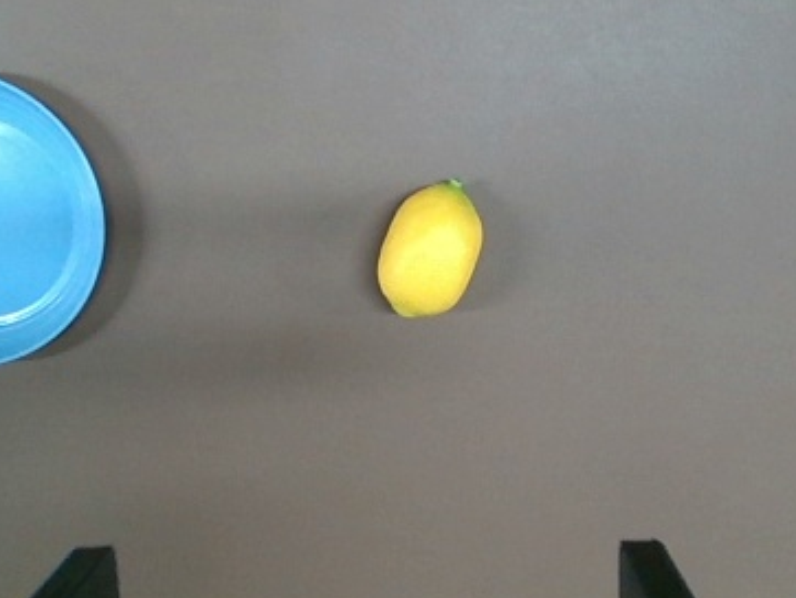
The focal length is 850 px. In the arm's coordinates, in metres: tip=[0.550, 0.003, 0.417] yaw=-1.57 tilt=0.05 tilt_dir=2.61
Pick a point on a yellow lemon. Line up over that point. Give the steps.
Yellow lemon: at (429, 253)
Going straight down, the gripper lands at: (419, 247)
Offset right in the picture: about 0.006 m
Offset up in the picture: about -0.004 m
Picture right, in the arm's axes = (cos(yaw), sin(yaw)) = (cos(-1.57), sin(-1.57)) = (0.001, -1.000)
Picture up, in the arm's axes = (-sin(yaw), cos(yaw)) = (1.000, 0.001)
Move = offset right * picture right + offset up * picture up = 0.006 * (0.001, -1.000) + (-0.004) * (1.000, 0.001) = (-0.004, -0.006) m
New position = tip + move = (0.550, 0.003) + (-0.004, -0.006) = (0.546, -0.003) m
Length of the move = sqrt((-0.004)^2 + (-0.006)^2) = 0.007 m
Lined up to begin with (within 0.02 m)? 0.007 < 0.02, so yes
